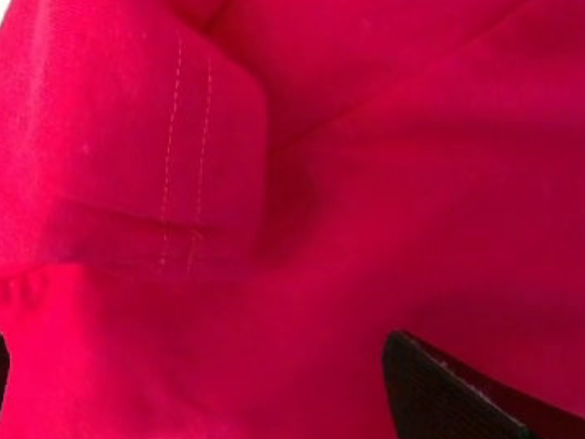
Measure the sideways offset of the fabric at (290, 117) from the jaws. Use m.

right by 0.02

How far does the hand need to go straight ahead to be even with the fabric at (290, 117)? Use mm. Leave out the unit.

41

